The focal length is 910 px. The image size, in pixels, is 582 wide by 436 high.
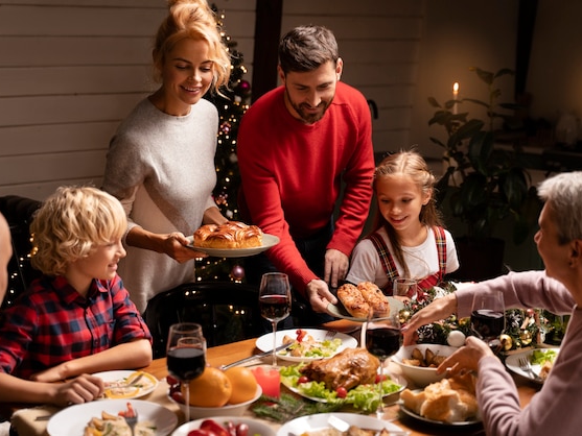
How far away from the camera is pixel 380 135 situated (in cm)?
626

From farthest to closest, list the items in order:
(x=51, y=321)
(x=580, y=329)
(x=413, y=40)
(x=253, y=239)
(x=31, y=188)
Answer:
(x=413, y=40) > (x=31, y=188) > (x=253, y=239) > (x=51, y=321) > (x=580, y=329)

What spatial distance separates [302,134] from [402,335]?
1097 mm

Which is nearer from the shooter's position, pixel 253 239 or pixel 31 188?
pixel 253 239

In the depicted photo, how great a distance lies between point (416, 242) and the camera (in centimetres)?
338

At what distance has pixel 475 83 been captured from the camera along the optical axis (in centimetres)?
669

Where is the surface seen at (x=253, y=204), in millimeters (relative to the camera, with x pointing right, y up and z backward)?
(-139, 48, -3373)

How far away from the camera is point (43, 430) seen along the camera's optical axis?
201cm

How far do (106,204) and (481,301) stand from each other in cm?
103

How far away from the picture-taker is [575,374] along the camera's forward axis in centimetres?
189

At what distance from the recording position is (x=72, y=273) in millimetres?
2464

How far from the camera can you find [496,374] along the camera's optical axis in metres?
2.08

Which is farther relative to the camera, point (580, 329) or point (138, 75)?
point (138, 75)

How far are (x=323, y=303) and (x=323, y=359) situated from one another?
50 centimetres

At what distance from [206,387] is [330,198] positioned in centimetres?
156

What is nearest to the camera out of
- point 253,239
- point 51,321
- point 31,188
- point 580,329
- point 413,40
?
point 580,329

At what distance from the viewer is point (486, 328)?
7.53 ft

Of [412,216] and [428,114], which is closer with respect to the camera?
[412,216]

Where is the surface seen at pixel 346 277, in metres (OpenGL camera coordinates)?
(0.20, -0.22, -3.33)

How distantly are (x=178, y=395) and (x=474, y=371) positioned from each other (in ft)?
2.39

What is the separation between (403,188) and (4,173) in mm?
2107

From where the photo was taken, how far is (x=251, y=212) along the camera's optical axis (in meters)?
3.42

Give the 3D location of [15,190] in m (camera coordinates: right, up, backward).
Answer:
(-1.35, 0.14, -4.45)
